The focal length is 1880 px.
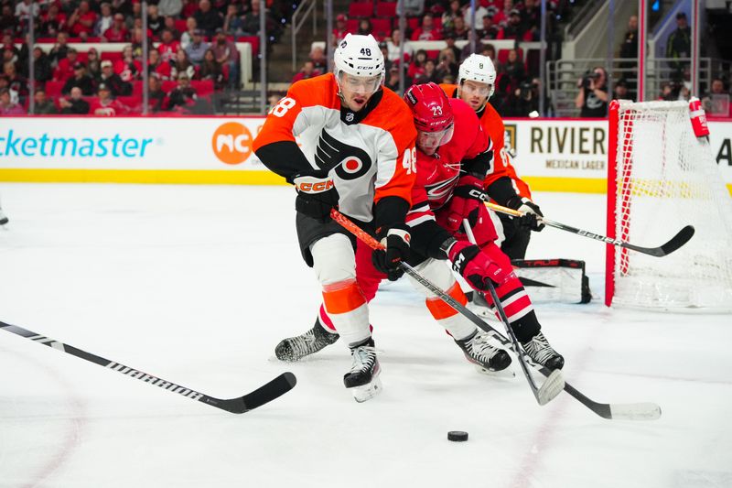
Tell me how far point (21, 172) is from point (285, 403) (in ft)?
48.4

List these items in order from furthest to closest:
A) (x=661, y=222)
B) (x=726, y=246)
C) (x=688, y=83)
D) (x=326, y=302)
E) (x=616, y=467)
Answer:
1. (x=688, y=83)
2. (x=661, y=222)
3. (x=726, y=246)
4. (x=326, y=302)
5. (x=616, y=467)

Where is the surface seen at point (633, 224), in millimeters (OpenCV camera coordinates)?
(1439, -103, 10125)

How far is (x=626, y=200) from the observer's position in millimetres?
8578

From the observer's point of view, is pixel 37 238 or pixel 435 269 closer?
pixel 435 269

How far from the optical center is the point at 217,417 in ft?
17.0

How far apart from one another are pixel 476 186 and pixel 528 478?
2330 millimetres

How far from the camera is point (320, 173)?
5500 mm

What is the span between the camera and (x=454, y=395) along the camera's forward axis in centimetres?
567

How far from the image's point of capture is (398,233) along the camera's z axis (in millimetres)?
5414

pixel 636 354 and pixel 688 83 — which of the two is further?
pixel 688 83

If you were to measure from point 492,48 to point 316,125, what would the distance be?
12.3m

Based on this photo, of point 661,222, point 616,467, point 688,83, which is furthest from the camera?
point 688,83

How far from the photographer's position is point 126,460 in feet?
14.9

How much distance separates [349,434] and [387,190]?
3.11 ft

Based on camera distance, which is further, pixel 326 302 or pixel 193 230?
pixel 193 230

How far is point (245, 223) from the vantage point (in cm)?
1378

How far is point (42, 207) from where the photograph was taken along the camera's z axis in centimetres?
1546

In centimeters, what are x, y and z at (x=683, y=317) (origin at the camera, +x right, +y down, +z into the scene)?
(133, 31, 789)

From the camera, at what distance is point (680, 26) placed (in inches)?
660

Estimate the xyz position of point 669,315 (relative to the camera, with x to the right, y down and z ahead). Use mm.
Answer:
(1283, 302, 7965)

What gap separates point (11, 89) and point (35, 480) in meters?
16.2

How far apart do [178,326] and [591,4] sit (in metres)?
11.9
